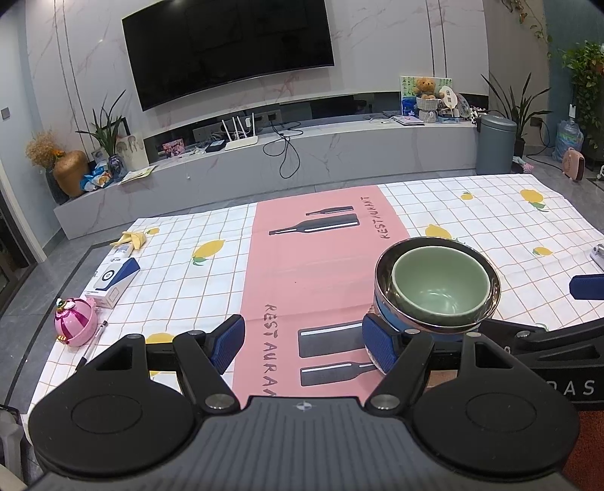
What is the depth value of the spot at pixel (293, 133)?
1543 mm
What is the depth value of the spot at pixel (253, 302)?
399 mm
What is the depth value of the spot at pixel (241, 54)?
1261 mm
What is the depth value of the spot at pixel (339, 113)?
1623 mm
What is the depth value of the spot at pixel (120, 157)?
1556 mm
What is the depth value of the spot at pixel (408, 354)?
79 mm
